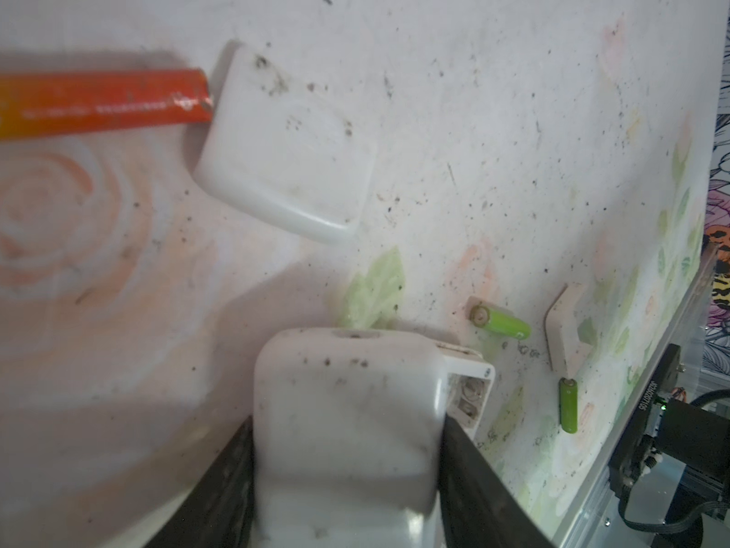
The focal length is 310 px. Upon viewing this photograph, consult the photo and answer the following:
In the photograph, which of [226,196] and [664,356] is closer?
[226,196]

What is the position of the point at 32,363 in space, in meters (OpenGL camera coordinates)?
(-0.072, -0.018, -0.063)

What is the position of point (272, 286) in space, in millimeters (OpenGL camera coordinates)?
(-28, -3, -92)

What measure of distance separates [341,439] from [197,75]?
0.287 feet

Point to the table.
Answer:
(490, 142)

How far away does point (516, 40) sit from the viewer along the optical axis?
0.14 metres

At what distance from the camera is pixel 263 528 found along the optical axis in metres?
0.08

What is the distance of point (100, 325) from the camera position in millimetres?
69

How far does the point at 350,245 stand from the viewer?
0.10m

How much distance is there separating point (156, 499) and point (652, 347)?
501mm

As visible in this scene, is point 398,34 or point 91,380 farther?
point 398,34

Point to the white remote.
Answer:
(344, 403)

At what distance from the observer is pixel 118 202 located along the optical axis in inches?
2.61

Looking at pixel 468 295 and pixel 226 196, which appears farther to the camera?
pixel 468 295

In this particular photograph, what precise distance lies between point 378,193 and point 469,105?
5.8cm

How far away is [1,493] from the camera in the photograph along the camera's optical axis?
64 mm

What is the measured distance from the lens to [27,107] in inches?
1.96

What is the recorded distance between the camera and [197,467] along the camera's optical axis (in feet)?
0.29

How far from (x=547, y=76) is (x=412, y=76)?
0.10m
